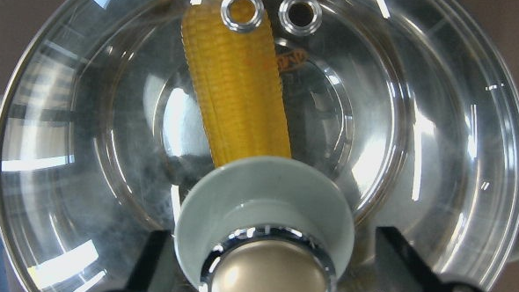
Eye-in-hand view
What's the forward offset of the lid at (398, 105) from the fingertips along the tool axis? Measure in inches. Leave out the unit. 3.4
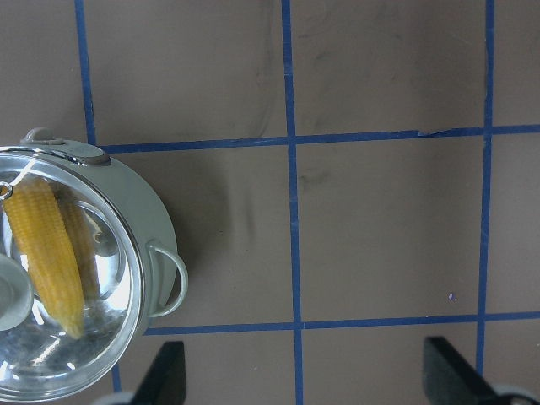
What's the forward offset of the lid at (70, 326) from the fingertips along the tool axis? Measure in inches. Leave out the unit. 9.0
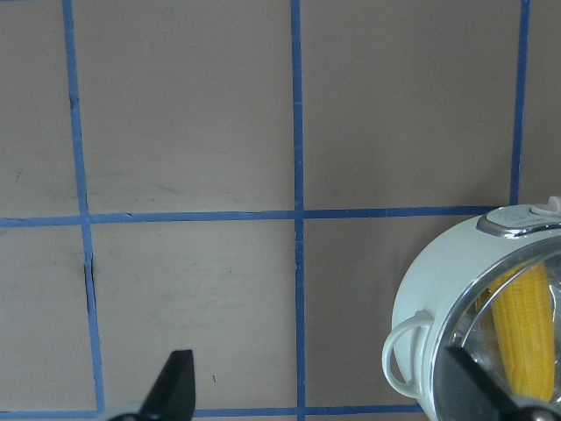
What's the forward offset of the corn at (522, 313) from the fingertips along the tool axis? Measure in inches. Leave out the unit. 8.1
